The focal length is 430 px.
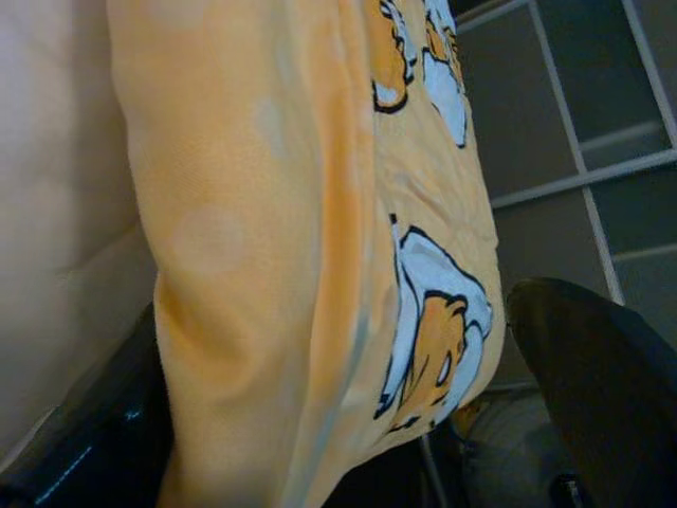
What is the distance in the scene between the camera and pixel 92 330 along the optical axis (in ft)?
0.364

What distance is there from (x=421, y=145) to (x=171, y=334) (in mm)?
332

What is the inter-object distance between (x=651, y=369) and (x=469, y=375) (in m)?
0.416

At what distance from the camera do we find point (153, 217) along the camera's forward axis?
7.0 centimetres

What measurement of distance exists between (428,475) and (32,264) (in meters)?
1.026

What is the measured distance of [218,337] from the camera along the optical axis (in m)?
0.067

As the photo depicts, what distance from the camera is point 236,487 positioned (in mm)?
68

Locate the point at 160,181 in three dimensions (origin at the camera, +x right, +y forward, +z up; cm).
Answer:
(-3.0, 7.1, 1.2)

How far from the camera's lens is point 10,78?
9.7cm

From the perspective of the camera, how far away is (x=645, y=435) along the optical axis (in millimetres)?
62

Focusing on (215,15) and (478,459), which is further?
(478,459)

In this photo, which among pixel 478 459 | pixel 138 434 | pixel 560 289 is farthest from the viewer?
pixel 478 459

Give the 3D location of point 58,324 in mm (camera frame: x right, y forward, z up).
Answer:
(-68, 103, -16)

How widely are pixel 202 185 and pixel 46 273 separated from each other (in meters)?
0.058

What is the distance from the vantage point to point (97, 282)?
11.3cm

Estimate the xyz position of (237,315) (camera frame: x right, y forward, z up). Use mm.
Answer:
(-16, 68, -9)

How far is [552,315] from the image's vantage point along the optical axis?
0.289ft

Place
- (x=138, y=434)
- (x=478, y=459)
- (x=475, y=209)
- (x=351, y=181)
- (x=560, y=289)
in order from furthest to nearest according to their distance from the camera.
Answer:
(x=478, y=459)
(x=475, y=209)
(x=351, y=181)
(x=560, y=289)
(x=138, y=434)

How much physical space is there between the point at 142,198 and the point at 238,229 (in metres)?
0.018

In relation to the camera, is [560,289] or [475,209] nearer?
[560,289]

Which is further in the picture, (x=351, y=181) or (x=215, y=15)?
(x=351, y=181)

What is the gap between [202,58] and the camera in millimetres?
74
